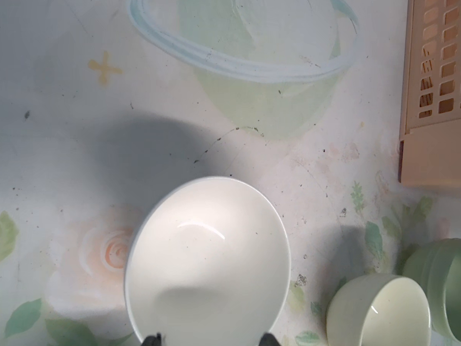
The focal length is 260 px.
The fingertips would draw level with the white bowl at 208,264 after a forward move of 4.4 in.
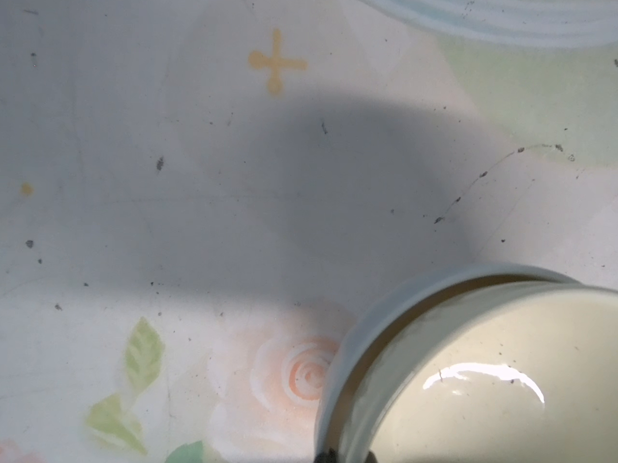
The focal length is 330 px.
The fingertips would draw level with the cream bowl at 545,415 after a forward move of 1.0 in.
